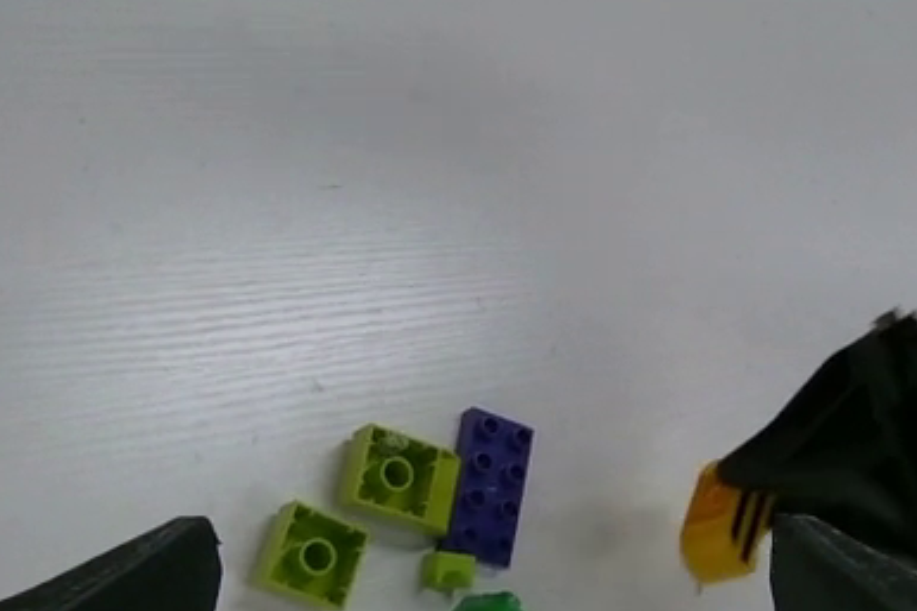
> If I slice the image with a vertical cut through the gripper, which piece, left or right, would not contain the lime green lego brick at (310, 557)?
Right
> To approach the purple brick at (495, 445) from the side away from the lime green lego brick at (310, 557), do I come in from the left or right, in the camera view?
Right
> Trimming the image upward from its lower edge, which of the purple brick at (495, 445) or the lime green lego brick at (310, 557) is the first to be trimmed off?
The lime green lego brick
